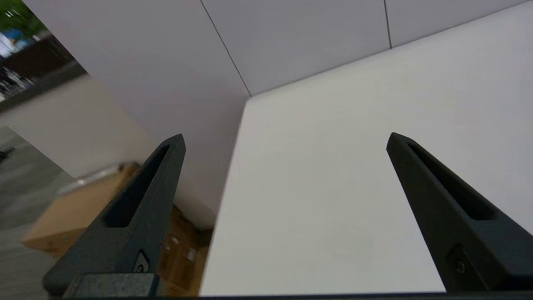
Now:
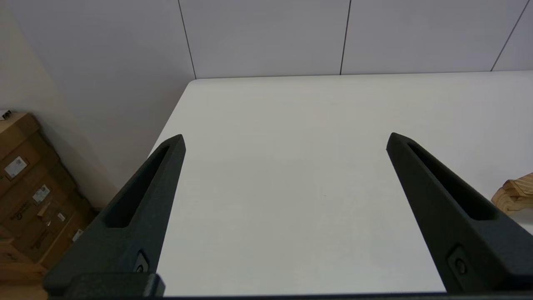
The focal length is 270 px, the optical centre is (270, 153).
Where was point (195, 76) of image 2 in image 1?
[250, 93]
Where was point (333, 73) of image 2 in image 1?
[384, 49]
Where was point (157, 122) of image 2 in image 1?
[228, 143]
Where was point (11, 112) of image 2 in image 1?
[123, 164]
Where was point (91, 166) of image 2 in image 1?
[187, 194]
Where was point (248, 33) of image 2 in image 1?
[285, 38]
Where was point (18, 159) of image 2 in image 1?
hidden
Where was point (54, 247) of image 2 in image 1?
[176, 266]
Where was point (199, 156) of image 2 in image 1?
[270, 167]
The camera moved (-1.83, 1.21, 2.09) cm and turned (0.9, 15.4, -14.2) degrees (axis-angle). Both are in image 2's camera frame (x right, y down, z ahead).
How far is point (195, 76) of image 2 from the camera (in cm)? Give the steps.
In image 1: (250, 93)
Lens distortion: small
Corrected for the turn = (250, 93) rotated by (-0.9, -15.4, 14.2) degrees = (191, 82)
Disparity in y = 82 − 76 = 6 px, too small to triangulate
Depth by eye ≈ 72.7 cm
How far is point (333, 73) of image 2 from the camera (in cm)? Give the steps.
In image 1: (384, 49)
Lens distortion: small
Corrected for the turn = (384, 49) rotated by (-0.9, -15.4, 14.2) degrees = (325, 82)
Disparity in y = 82 − 73 = 9 px, too small to triangulate
Depth by eye ≈ 71.8 cm
